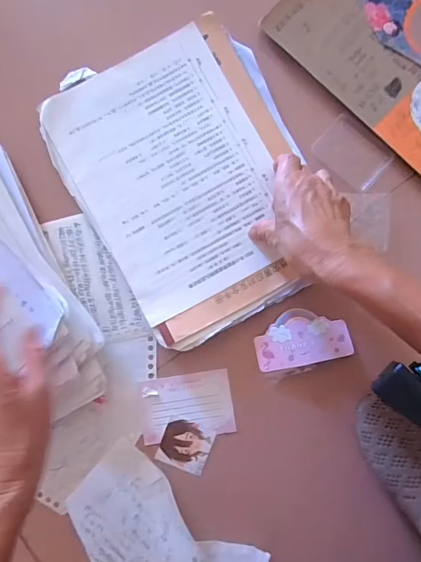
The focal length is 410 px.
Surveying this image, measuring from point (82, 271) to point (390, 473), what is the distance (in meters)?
0.359

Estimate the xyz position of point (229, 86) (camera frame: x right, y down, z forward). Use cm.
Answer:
(2.1, -20.6, 43.8)

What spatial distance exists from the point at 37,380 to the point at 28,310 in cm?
10.1

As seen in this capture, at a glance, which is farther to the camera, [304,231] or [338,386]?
[338,386]

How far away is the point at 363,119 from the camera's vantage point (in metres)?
0.429

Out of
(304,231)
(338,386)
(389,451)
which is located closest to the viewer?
(304,231)

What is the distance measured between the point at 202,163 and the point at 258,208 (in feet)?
0.246

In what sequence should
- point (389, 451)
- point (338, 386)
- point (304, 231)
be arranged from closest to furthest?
point (304, 231) < point (389, 451) < point (338, 386)

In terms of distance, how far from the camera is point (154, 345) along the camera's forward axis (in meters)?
0.434

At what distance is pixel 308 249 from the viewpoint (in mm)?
322

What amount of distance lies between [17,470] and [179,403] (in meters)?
0.175

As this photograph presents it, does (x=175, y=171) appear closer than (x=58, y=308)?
No

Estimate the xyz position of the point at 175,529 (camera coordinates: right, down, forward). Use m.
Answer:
(-0.034, 0.246, 0.409)

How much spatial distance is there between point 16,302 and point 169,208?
17.5 cm

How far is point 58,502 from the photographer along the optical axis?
429 mm

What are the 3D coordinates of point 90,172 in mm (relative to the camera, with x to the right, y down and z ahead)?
(-127, -114, 436)

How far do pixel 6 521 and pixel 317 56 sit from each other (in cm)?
49.3

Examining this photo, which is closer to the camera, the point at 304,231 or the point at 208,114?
the point at 304,231

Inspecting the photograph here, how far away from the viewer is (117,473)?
41.6cm

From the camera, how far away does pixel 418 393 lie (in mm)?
299

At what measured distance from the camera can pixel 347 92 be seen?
16.93 inches

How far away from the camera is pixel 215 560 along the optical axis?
0.404 metres

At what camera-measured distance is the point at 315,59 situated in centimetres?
43.5
